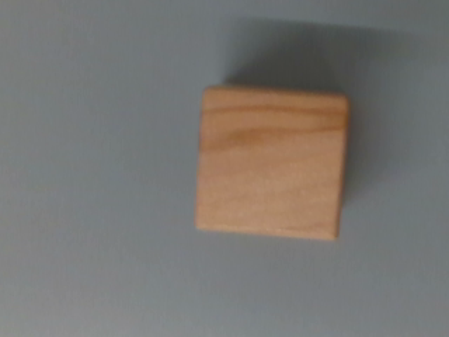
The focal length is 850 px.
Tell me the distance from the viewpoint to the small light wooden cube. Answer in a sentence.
Seen from the camera, the small light wooden cube lies at a depth of 25.9 centimetres.
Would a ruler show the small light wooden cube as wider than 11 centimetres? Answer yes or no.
no
